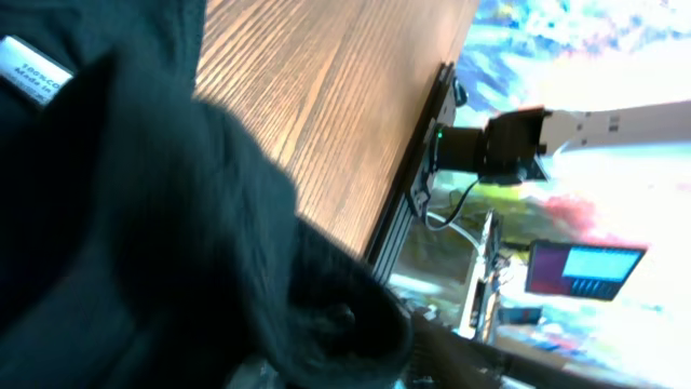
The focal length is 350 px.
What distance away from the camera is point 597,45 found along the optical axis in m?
0.855

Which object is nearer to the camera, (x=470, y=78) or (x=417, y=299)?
(x=470, y=78)

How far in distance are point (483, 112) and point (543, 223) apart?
0.670 m

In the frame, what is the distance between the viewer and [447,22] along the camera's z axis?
1.821 ft

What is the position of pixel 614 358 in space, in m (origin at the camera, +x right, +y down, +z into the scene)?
(1.762, 1.067, 2.278)

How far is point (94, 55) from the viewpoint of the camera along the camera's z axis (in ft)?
0.474

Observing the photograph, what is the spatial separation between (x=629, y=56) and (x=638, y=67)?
0.037 m

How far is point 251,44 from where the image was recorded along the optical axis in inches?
8.68

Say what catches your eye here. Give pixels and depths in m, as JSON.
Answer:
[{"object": "white neck tag", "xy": [31, 70], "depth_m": 0.125}]

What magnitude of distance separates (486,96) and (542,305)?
1.605 metres

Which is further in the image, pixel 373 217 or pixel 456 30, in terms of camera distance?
pixel 456 30

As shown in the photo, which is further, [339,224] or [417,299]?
[417,299]

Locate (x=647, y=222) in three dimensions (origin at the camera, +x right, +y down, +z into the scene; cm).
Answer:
(107.9, 9.5, 124.5)

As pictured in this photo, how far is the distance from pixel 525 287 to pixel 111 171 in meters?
1.859

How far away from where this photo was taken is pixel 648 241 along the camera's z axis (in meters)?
1.319

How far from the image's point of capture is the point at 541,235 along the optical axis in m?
1.561

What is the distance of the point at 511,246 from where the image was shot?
1.643 metres

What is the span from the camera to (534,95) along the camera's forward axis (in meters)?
1.013
